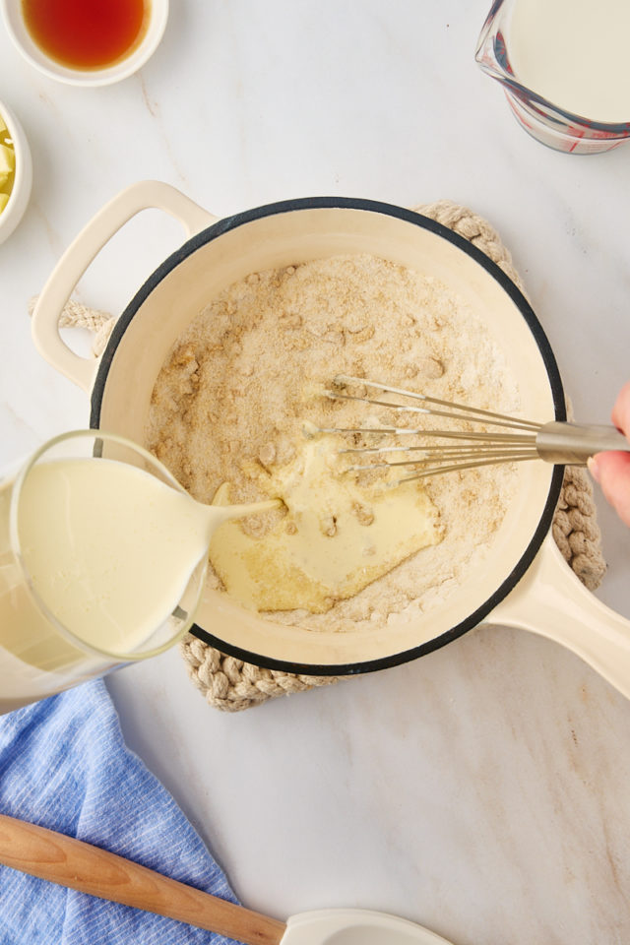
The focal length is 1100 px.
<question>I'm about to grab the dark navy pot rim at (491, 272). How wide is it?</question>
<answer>19.8 cm</answer>
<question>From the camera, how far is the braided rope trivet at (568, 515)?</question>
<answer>51.1 cm</answer>
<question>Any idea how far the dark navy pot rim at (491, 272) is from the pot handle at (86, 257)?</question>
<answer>17.2 cm</answer>
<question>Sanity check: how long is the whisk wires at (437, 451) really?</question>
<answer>9.5 cm</answer>
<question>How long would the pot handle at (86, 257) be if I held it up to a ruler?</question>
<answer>8.9 cm</answer>
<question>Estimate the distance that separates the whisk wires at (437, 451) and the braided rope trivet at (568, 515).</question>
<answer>7.0 cm</answer>
